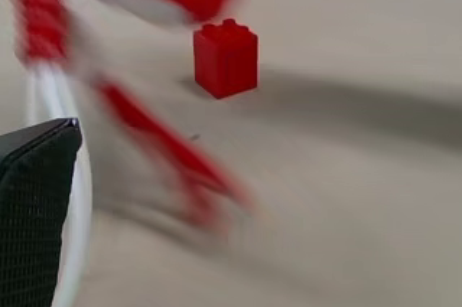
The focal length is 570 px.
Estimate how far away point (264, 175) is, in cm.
28.2
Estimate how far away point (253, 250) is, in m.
0.24
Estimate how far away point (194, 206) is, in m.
0.26
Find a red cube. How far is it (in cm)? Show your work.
Pixel: (223, 46)
Opposite edges: (225, 20), (225, 95)
Apparent size = 95 − 20 = 75 px
Actual size ≈ 4.9 cm
Distance from the camera = focal length × actual size / apparent size = 570 × 4.9 / 75 = 37.2 cm
